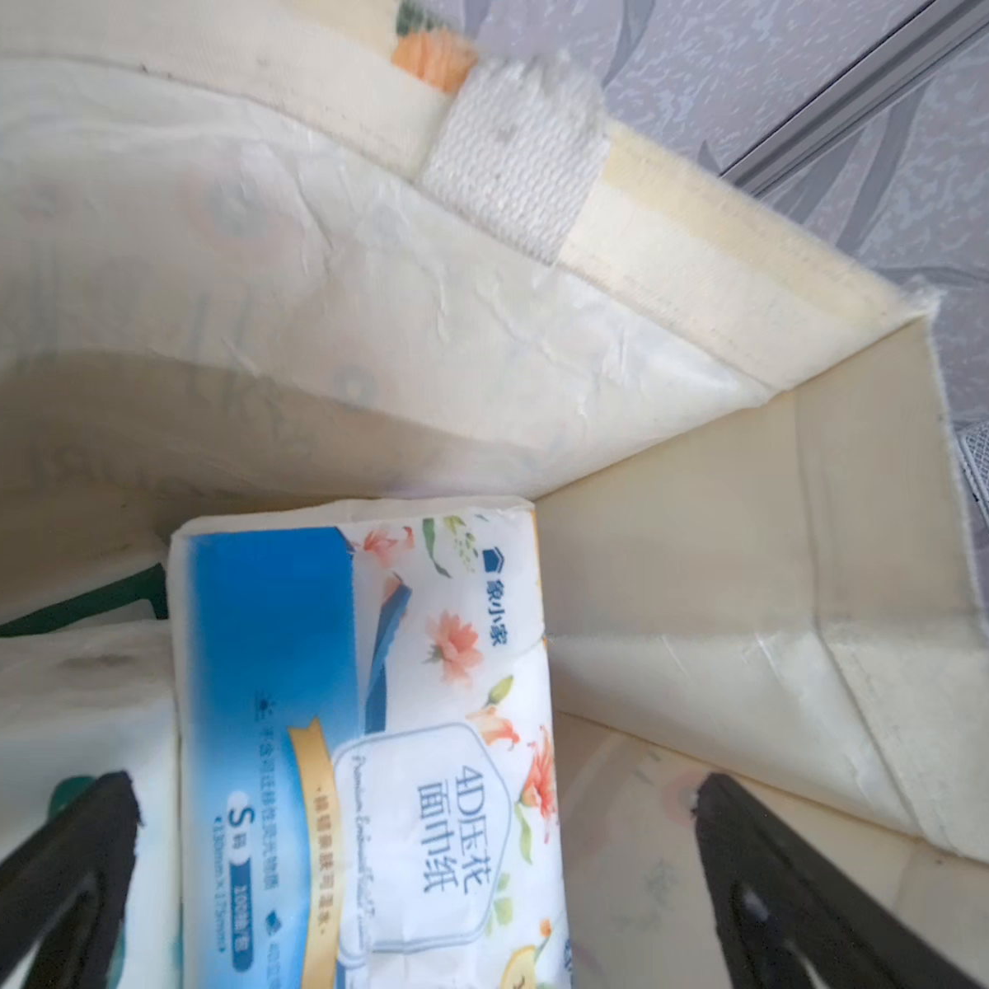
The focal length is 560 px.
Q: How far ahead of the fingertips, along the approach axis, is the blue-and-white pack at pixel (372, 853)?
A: 0.013 meters.
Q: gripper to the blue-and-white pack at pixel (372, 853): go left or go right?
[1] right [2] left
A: 2
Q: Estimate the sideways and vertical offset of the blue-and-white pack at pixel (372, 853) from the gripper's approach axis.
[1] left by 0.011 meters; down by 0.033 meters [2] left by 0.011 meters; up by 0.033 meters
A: 1
